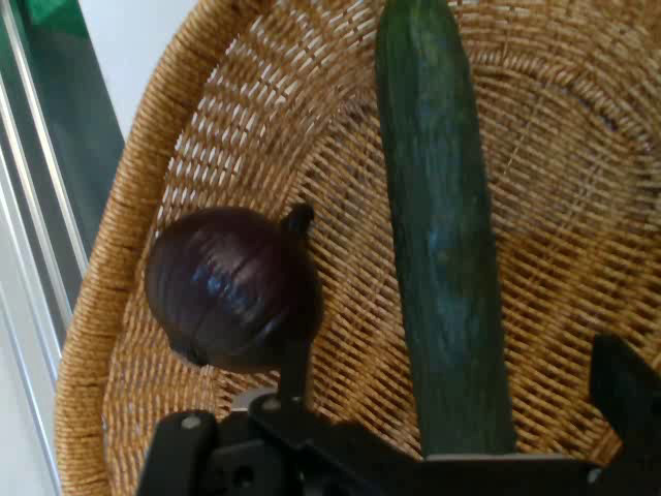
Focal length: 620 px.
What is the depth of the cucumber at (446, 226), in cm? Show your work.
Real span ~ 3.6 cm
Edges: (394, 232), (489, 222)
Span in the image = sqrt((489 - 394)**2 + (232 - 222)**2) = 96 px
Distance from the camera = focal length * real span / span in the image = 620 * 3.6 / 96 = 23.2 cm
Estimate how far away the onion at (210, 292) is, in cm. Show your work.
Real span ~ 7.4 cm
Edges: (147, 298), (319, 282)
Span in the image = sqrt((319 - 147)**2 + (298 - 282)**2) = 173 px
Distance from the camera = focal length * real span / span in the image = 620 * 7.4 / 173 = 26.5 cm
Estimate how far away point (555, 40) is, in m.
0.246
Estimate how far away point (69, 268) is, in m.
0.481
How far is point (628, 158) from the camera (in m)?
0.244
